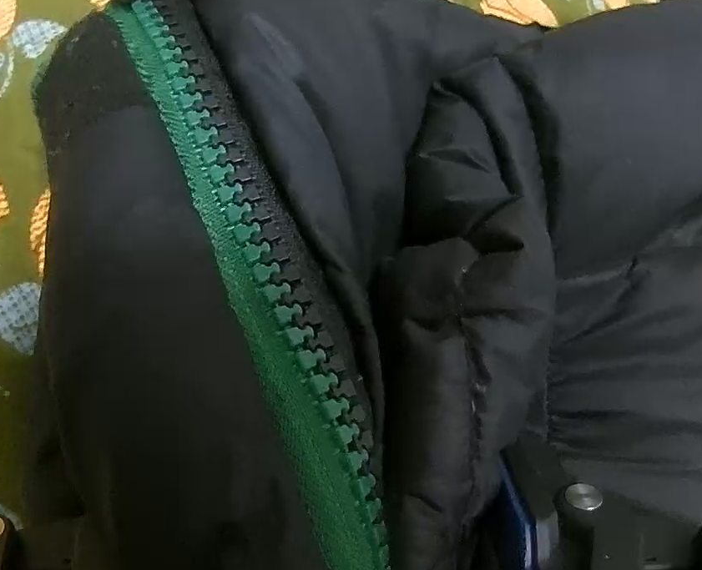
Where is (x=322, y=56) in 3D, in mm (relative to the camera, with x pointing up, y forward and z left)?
(40, 84, 5)

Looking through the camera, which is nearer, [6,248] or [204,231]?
[204,231]

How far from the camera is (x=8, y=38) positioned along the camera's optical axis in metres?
0.105

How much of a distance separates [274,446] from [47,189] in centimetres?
8.7

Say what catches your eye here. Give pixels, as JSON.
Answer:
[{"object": "black puffer jacket", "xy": [643, 234]}]

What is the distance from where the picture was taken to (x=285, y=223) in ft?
0.231

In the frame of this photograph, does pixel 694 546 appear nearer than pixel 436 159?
Yes

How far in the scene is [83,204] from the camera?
68mm

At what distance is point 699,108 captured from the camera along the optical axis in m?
0.107

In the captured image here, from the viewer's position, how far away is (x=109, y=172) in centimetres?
6.9

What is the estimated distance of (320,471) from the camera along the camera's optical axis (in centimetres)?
6.2

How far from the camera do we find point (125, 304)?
0.064 m

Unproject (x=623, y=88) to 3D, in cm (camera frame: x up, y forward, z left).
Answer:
(4.9, 11.0, -6.9)

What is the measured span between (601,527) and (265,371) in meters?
0.055

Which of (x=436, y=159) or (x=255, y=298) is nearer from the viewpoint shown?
(x=255, y=298)

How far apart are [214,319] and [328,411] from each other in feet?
0.062

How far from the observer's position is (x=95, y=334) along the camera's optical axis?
64 mm
